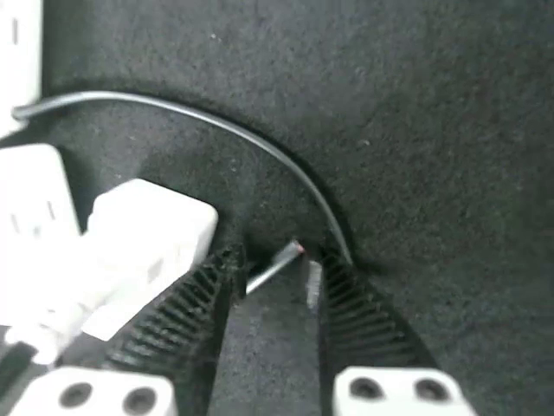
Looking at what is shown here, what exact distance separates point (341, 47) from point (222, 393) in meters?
0.122

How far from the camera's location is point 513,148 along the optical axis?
0.095m

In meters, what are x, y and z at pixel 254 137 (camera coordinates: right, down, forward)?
(-0.005, -0.017, 0.105)

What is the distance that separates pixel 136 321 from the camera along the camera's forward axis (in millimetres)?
94

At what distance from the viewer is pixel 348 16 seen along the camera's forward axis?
0.297ft

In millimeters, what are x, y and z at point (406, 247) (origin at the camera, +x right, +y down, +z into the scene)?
(37, 12, 109)

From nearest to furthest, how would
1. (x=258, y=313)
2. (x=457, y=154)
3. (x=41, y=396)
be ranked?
(x=41, y=396) → (x=457, y=154) → (x=258, y=313)

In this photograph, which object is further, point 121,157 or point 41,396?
point 121,157

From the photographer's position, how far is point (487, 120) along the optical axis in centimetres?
9.3

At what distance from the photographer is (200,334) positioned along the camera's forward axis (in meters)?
0.092

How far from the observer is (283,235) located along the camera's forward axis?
0.114 m

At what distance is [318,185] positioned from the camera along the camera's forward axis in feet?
0.350

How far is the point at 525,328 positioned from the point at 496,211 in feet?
0.125

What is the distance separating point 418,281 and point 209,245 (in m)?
0.062

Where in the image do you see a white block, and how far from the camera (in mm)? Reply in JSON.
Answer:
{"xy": [147, 233], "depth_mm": 109}

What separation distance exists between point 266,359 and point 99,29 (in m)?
0.111

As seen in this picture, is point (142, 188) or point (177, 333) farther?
point (142, 188)

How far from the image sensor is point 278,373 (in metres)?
0.135
